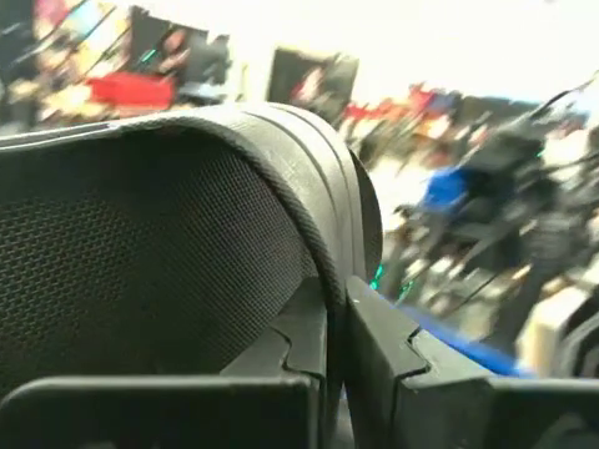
Tell me the depth offset from the surface at 14,407 to the surface at 33,302. Give it in centimeters.
Roughly 8.3 cm farther from the camera.
Determine the distance from the surface at 13,306 to the surface at 139,127. Give it in centimeters.
6.5 cm or so.
Is the surface at 175,65 further away from the camera than the surface at 38,41?
yes
Tell me if the surface at 129,34 is farther away than the surface at 13,306.
yes
Distance of the surface at 139,127 from the lens, in centimeters?
9.7 cm from the camera.
Tell me how far it is between the surface at 175,65 and the surface at 33,302. Give it in centimeters.
378.7 cm or so.
